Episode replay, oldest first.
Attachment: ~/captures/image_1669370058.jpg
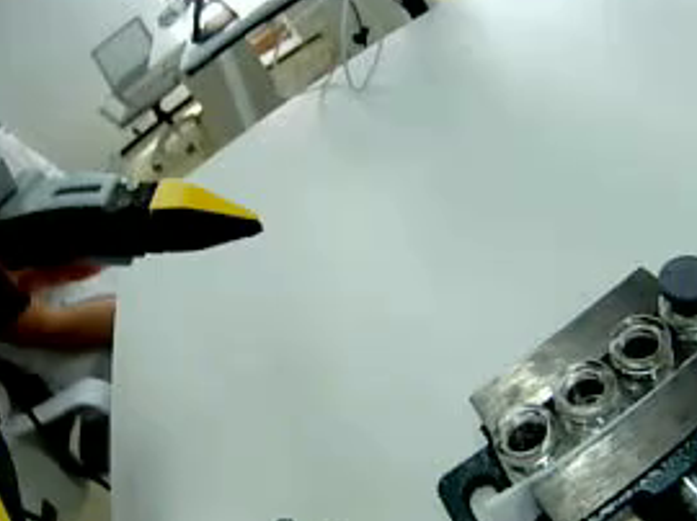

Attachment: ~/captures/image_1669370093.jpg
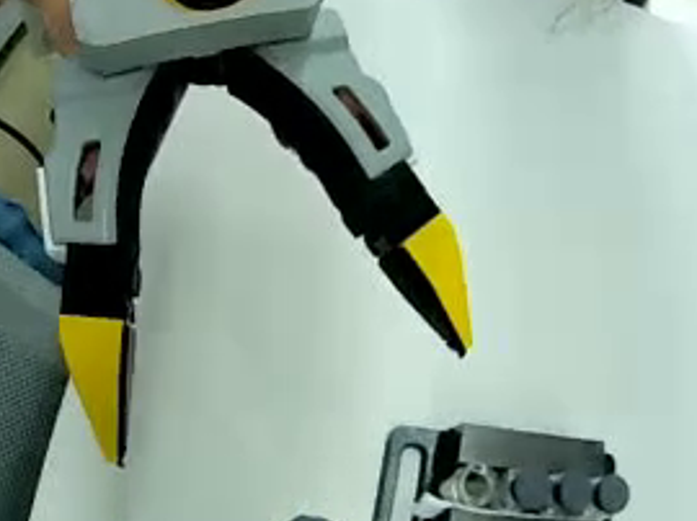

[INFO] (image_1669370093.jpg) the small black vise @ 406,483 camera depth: 27.2 centimetres
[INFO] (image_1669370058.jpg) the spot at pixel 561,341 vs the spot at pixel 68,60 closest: the spot at pixel 561,341
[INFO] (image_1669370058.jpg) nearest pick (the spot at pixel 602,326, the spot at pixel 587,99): the spot at pixel 602,326
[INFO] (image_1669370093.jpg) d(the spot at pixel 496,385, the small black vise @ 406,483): 7.9 centimetres
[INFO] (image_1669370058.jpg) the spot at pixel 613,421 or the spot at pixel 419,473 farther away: the spot at pixel 419,473
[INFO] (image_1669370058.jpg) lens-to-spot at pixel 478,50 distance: 47.9 centimetres
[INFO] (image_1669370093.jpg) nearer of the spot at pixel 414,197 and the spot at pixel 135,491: the spot at pixel 414,197
